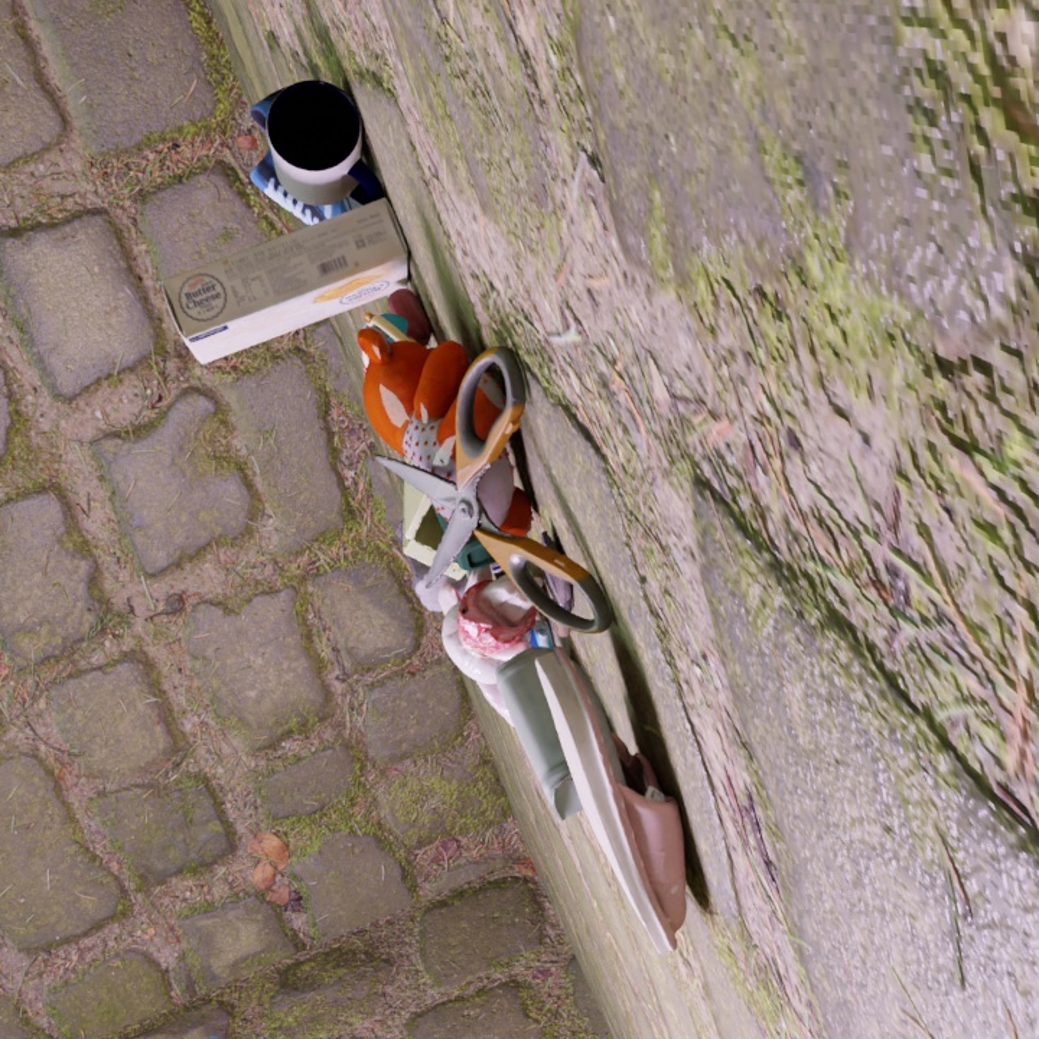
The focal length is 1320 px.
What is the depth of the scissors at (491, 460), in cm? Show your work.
Opposite edges: (485, 349), (590, 633)
Actual size parallel to the image plane ≈ 20.1 cm
Apparent size = √((590 − 485)² + (633 − 349)²) = 303 px
Distance from the camera = focal length × actual size / apparent size = 1320 × 20.1 / 303 = 87.6 cm
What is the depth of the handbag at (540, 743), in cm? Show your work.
Opposite edges: (532, 648), (559, 817)
Actual size parallel to the image plane ≈ 14.5 cm
Apparent size = √((559 − 532)² + (817 − 648)²) = 171 px
Distance from the camera = focal length × actual size / apparent size = 1320 × 14.5 / 171 = 111.9 cm
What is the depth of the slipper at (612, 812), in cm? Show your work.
Opposite edges: (547, 654), (682, 927)
Actual size parallel to the image plane ≈ 21.0 cm
Apparent size = √((682 − 547)² + (927 − 654)²) = 305 px
Distance from the camera = focal length × actual size / apparent size = 1320 × 21.0 / 305 = 90.9 cm
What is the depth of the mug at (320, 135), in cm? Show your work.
Opposite edges: (314, 79), (314, 205)
Actual size parallel to the image plane ≈ 10.9 cm
Apparent size = 205 − 79 = 126 px
Distance from the camera = focal length × actual size / apparent size = 1320 × 10.9 / 126 = 114.2 cm
